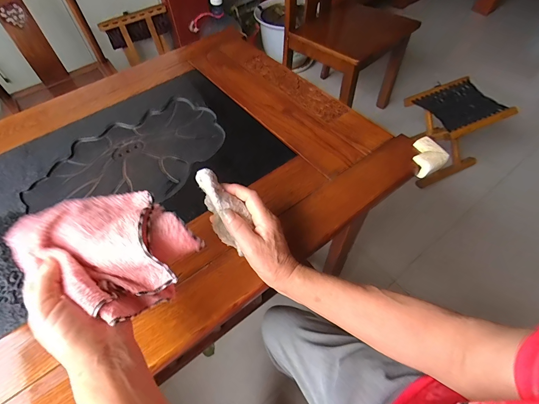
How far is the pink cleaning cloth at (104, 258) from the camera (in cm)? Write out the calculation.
Endpoints: (6, 244), (203, 244)
True size ≈ 21.2 cm
Size in the image = 203 - 6 = 197 px
Focal length ≈ 290 px
Distance = focal length · true size / size in the image = 290 · 21.2 / 197 = 31.2 cm
